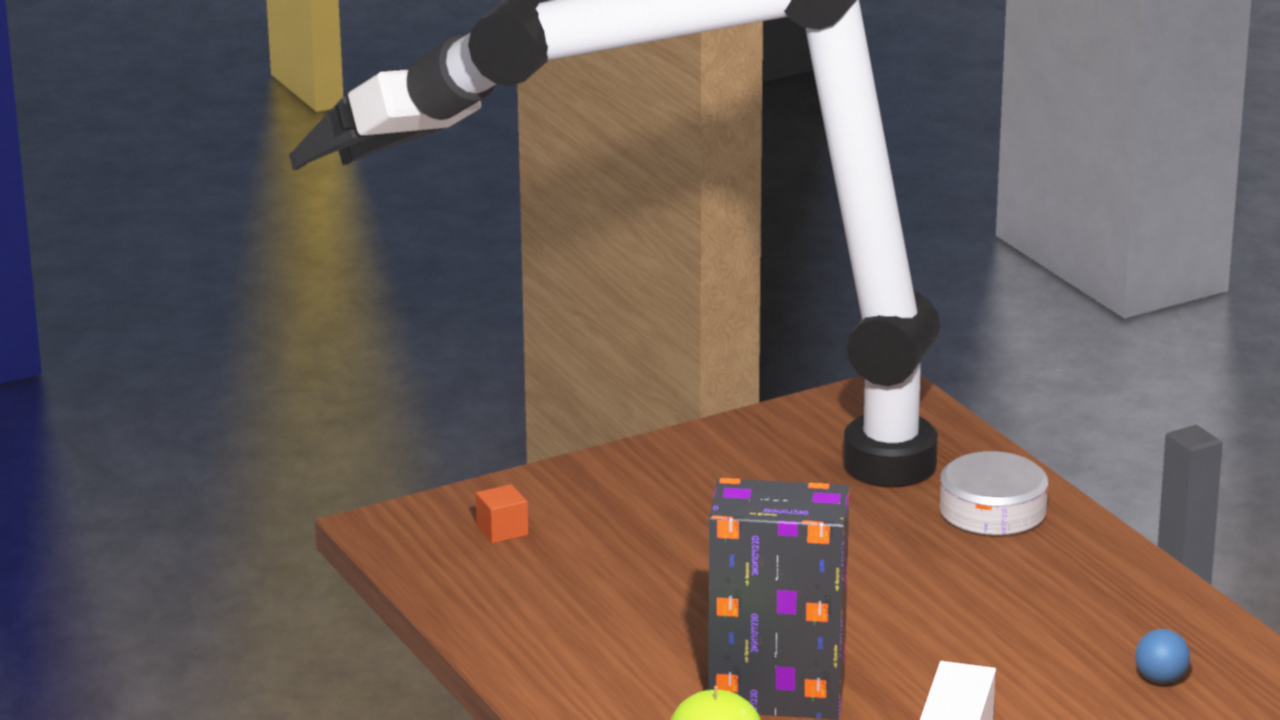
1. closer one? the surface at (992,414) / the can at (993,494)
The can at (993,494)
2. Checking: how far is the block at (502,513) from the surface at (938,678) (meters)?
Roughly 0.43 metres
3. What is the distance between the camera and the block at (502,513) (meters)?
Roughly 2.64 metres
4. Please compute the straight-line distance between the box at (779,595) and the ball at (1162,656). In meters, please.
Roughly 0.29 metres
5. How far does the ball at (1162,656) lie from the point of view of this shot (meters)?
Roughly 2.43 metres
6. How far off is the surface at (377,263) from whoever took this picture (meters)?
Roughly 4.97 metres
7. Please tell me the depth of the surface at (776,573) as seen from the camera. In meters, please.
Roughly 2.37 metres
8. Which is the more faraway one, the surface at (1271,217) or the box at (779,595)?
The surface at (1271,217)
